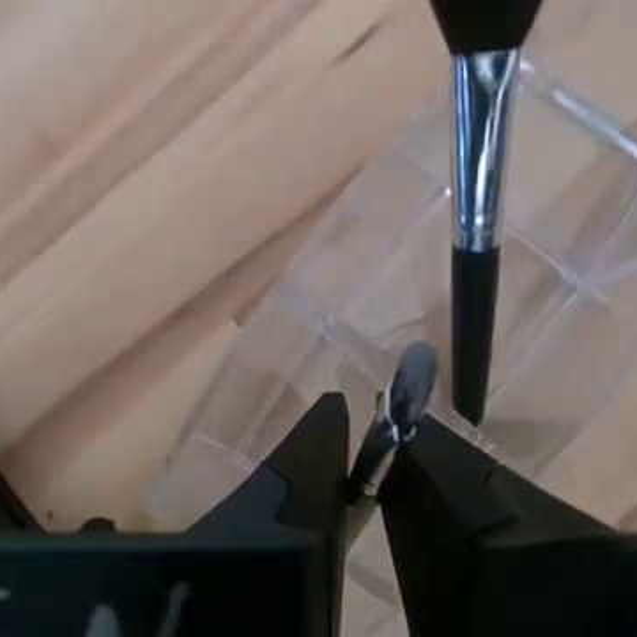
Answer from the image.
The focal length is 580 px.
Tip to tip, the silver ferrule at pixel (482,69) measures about 3.5 centimeters.
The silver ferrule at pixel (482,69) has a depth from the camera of 9.1 centimeters.
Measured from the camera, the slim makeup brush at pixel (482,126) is 9.6 centimeters away.
